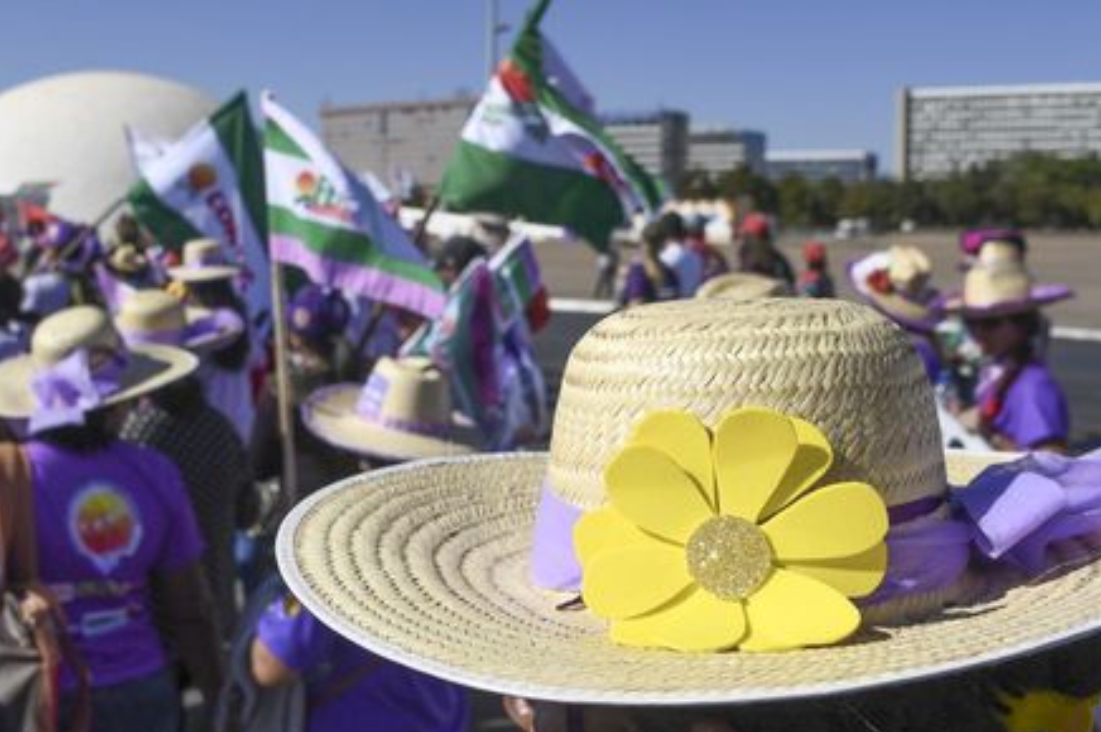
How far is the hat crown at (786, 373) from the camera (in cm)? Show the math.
Endpoints: (554, 407), (936, 405)
Physical span ≈ 35.9 cm
Span in pixels = √((936 - 554)² + (407 - 405)²) = 382 px
Focal length ≈ 1330 px
Distance from the camera = focal length × physical span / span in pixels = 1330 × 35.9 / 382 = 125.0 cm
